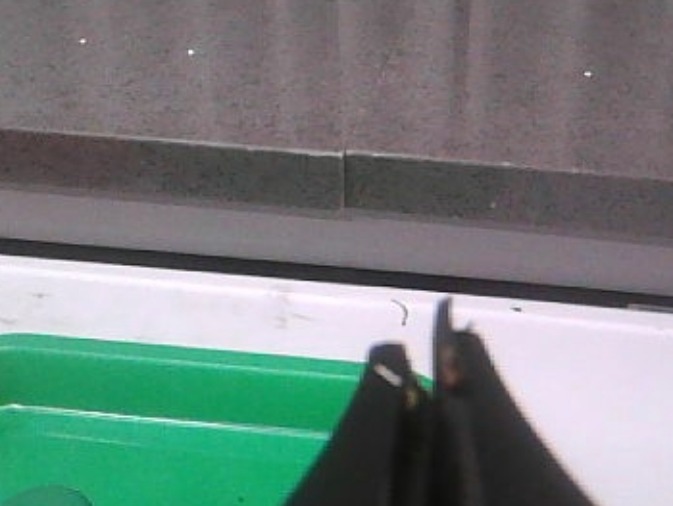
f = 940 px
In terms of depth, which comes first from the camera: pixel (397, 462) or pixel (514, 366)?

Pixel (397, 462)

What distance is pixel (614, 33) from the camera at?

76.0 centimetres

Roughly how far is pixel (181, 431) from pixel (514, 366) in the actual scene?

18.3 centimetres

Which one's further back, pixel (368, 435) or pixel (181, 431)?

Pixel (181, 431)

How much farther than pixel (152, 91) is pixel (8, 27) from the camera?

11.6 centimetres

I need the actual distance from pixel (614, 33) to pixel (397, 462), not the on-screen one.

73.7 centimetres

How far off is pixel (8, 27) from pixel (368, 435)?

74.3 centimetres

